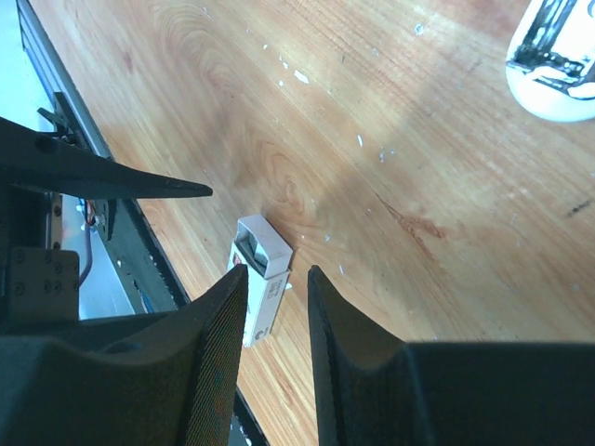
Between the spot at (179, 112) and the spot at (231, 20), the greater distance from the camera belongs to the spot at (179, 112).
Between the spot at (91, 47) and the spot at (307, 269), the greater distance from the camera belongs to the spot at (91, 47).
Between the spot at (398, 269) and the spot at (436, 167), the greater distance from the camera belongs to the spot at (398, 269).
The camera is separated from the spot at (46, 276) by 19.7 cm.
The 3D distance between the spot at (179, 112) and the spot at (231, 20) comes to 8.2 cm.
